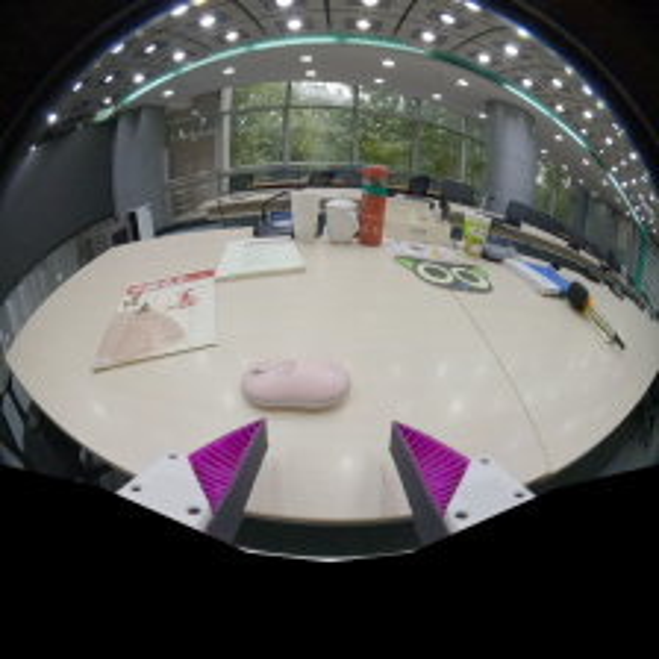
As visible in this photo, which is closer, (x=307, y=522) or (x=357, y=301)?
(x=307, y=522)

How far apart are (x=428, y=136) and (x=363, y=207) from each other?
18.073 ft

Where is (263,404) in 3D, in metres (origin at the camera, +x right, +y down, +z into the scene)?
(-0.063, 0.071, 0.230)

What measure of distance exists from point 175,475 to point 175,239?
36.68 inches

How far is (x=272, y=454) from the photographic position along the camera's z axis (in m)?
0.194

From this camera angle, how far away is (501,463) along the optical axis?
0.175m

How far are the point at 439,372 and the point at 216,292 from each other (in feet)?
1.245

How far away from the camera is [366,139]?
4170mm

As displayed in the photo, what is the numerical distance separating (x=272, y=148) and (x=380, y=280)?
17.223 feet

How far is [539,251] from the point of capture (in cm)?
195.4

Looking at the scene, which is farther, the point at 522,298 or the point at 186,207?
the point at 186,207

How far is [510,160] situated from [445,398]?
4.585m

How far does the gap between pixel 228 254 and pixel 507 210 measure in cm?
398.7

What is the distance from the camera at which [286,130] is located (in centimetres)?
395.8

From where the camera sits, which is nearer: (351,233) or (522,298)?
(522,298)

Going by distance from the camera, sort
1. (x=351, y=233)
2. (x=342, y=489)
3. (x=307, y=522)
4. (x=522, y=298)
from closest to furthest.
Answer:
(x=307, y=522)
(x=342, y=489)
(x=522, y=298)
(x=351, y=233)

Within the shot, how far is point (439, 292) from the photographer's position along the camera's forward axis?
1.491 ft

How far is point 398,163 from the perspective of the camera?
176.04 inches

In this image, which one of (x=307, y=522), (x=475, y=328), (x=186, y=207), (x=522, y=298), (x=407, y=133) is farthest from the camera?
(x=186, y=207)

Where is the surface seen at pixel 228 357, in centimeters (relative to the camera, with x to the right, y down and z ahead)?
(-12.2, 3.4, 29.1)

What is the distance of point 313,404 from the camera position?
0.229 meters

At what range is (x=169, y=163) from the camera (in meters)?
3.767

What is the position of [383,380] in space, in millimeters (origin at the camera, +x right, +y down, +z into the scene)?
(58, 56, 269)
